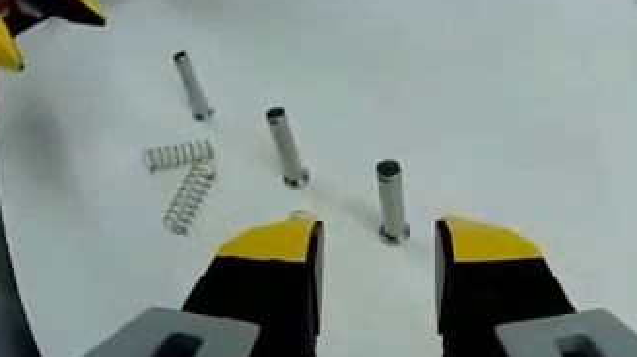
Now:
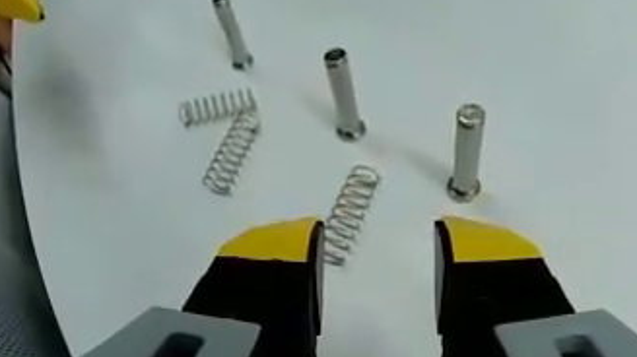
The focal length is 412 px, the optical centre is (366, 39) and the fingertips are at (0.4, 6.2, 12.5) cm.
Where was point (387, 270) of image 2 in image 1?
[344, 298]
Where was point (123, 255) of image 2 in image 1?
[94, 285]
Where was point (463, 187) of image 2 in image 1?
[393, 232]
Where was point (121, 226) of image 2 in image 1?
[92, 258]
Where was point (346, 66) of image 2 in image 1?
[286, 123]
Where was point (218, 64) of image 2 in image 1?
[180, 115]
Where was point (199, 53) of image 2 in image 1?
[163, 103]
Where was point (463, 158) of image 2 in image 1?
[388, 207]
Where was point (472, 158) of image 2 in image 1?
[397, 206]
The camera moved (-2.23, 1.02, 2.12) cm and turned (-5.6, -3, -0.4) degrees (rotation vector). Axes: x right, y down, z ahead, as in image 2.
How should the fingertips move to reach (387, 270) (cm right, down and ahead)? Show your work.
In image 1: (344, 298)
Lens distortion: too large to triangulate
Estimated depth: about 16.1 cm
Right of the camera: about 0.9 cm
Down from the camera: about 10.2 cm
Offset = (right, down, depth) - fingertips = (0.9, 10.2, 16.1) - (0.4, 6.2, 12.5) = (0.5, 4.0, 3.6) cm
Between the fingers? no
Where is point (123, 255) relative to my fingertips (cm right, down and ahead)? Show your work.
In image 1: (94, 285)
Lens distortion: too large to triangulate
Estimated depth: about 17.0 cm
Right of the camera: about -13.1 cm
Down from the camera: about 11.6 cm
Offset = (right, down, depth) - fingertips = (-13.1, 11.6, 17.0) - (0.4, 6.2, 12.5) = (-13.5, 5.4, 4.5) cm
Between the fingers? no
